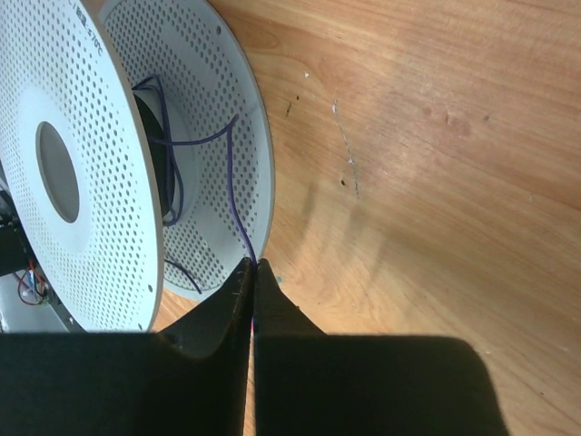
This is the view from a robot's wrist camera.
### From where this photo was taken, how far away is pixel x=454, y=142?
About 13.1 cm from the camera.

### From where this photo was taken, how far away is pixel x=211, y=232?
About 23.3 cm from the camera.

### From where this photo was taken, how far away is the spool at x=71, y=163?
About 18.4 cm from the camera.

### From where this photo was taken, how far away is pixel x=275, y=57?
About 16.9 cm from the camera.

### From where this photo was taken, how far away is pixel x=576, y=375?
About 12.8 cm from the camera.

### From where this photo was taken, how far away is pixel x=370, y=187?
About 15.6 cm from the camera.

